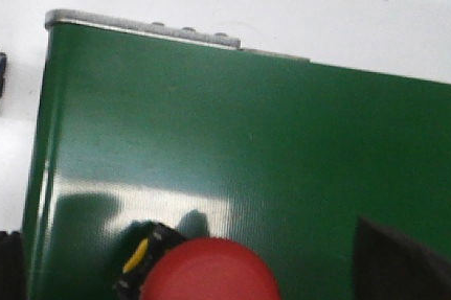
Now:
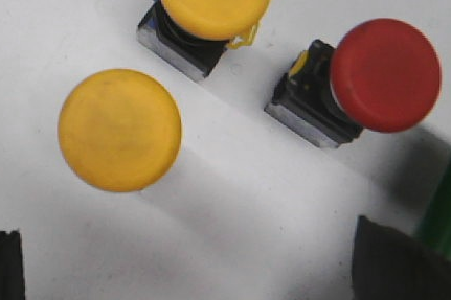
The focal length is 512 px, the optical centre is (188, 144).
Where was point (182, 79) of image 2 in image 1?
out of view
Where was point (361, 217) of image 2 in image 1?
on the gripper
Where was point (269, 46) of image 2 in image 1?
out of view
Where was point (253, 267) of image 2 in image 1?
out of view
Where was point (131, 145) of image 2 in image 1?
out of view
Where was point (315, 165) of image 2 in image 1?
[1, 133]
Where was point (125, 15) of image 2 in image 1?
out of view
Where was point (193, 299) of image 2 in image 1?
out of view
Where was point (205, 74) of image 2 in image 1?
out of view
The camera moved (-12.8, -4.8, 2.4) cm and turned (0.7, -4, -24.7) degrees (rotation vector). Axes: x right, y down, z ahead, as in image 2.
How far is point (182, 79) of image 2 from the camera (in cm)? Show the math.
In image 1: out of view, so can't triangulate
Depth by eye ≈ 23.9 cm
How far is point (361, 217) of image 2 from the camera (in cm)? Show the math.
In image 1: it moves with the camera, so can't triangulate
Depth by eye ≈ 11.9 cm
